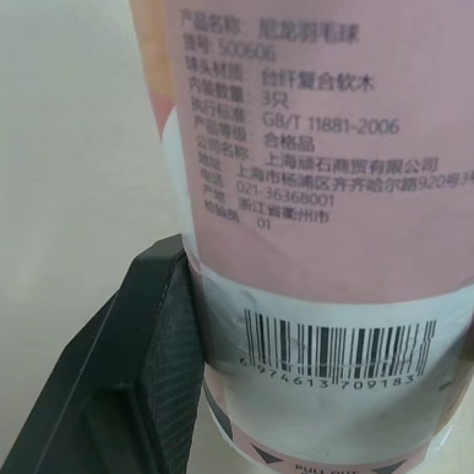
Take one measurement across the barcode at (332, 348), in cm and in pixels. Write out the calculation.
Physical size ≈ 2.5 cm
Endpoints: (247, 344), (428, 353)
Size in pixels = √((428 − 247)² + (353 − 344)²) = 181 px
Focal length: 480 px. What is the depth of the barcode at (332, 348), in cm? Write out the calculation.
Depth = focal length × physical size / size in pixels = 480 × 2.5 / 181 = 6.6 cm
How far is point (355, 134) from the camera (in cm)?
5.3
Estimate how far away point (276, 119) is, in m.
0.054
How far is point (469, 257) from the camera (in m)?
0.061
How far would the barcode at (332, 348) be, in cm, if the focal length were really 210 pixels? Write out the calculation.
Depth = focal length × physical size / size in pixels = 210 × 2.5 / 181 = 2.9 cm
